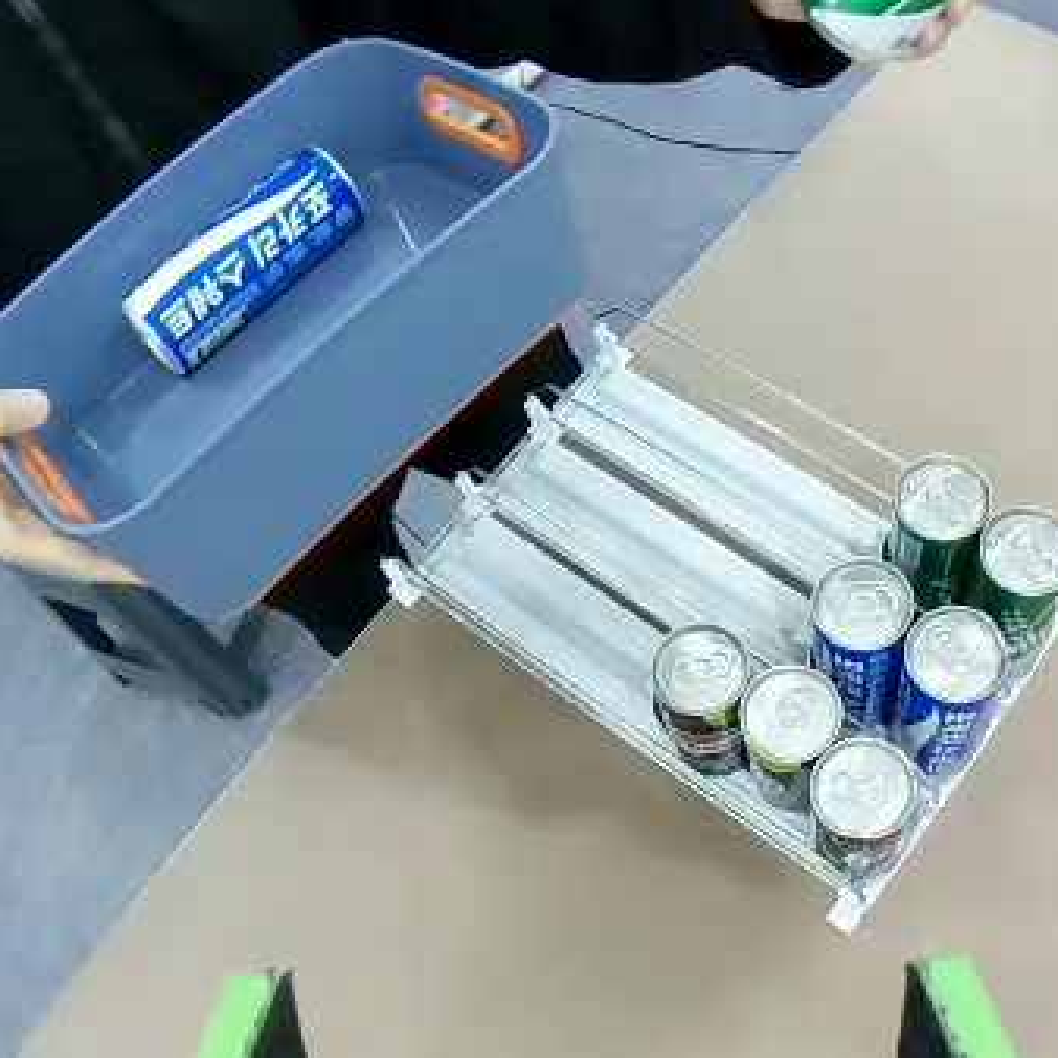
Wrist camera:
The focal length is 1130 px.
Operator: Give me the width of the slim blue drink can at pixel (959, 657), please. (in m)
Robot: 0.047m
Operator: What's the depth of the slim blue drink can at pixel (959, 657) in this frame? (in m)
Robot: 0.534m
Operator: I'd like to know the distance between the blue plastic tub at pixel (406, 287) and the slim blue drink can at pixel (959, 657). (in m)
Robot: 0.316m
